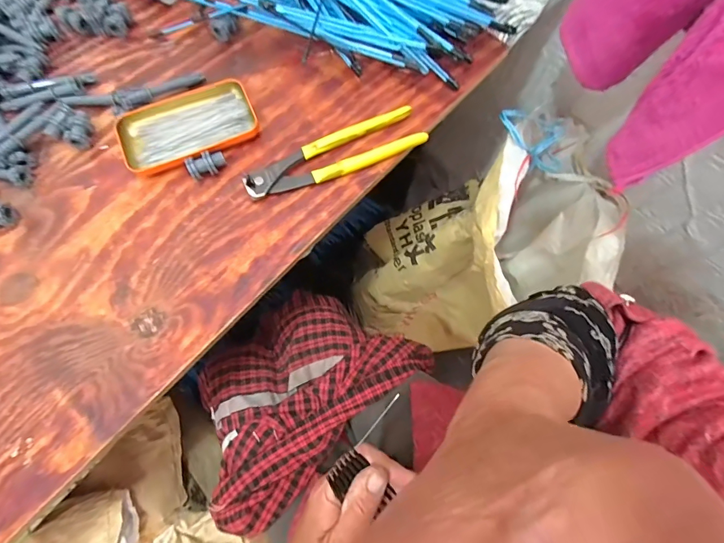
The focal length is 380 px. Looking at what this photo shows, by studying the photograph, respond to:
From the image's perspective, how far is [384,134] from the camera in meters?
0.431

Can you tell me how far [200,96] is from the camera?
1.419 feet

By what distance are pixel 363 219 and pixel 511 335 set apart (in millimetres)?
820

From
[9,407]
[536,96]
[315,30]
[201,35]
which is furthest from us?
[536,96]

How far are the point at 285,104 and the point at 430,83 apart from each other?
0.176m

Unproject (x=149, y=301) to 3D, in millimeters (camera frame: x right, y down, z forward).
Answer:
(-212, 30, 375)

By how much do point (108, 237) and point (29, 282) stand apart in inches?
3.50

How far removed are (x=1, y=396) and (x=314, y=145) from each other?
385 millimetres

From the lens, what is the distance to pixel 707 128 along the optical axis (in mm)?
344

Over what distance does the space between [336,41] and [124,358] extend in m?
0.403

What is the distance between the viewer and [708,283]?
82.2 cm

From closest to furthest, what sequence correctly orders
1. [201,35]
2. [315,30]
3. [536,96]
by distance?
1. [315,30]
2. [201,35]
3. [536,96]

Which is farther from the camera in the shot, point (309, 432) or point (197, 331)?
point (309, 432)

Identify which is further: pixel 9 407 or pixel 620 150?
pixel 620 150

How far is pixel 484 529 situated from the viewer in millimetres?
62

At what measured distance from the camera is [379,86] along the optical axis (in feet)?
1.470

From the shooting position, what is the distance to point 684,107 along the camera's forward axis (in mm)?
342

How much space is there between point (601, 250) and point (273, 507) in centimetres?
55.0

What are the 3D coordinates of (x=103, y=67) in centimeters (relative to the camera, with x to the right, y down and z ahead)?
(-31.5, -24.9, 45.7)

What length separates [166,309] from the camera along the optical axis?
1.216 ft

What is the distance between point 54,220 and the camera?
15.62 inches

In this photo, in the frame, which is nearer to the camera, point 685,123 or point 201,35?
point 685,123

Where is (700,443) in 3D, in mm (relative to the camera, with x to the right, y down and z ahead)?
(170, 87, 188)
